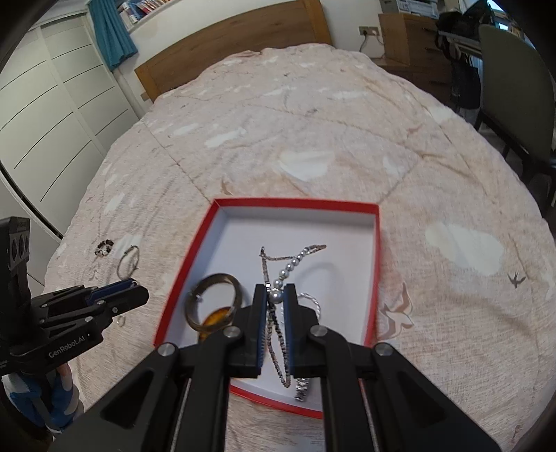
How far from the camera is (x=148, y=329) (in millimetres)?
230

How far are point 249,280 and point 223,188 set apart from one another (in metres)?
0.172

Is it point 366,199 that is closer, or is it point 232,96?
point 366,199

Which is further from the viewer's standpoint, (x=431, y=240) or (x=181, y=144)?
(x=181, y=144)

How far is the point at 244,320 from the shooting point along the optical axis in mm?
87

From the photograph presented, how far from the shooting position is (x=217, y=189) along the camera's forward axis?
34.8 cm

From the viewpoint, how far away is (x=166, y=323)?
0.673ft

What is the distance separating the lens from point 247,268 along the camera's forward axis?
0.249m

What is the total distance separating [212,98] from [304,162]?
786 millimetres

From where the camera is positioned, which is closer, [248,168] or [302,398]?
[302,398]

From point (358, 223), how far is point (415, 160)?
0.163 m

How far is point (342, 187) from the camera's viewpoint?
10.71 inches

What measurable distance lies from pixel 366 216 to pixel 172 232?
28.5cm

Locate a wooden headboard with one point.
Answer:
(236, 42)

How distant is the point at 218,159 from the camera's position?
0.417 m

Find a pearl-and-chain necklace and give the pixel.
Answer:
[288, 268]

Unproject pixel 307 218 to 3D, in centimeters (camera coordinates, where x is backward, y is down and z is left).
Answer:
(-25.1, -1.9, -3.8)

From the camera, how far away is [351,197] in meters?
0.260

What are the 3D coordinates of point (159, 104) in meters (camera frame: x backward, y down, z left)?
(-1.109, -0.888, 0.791)
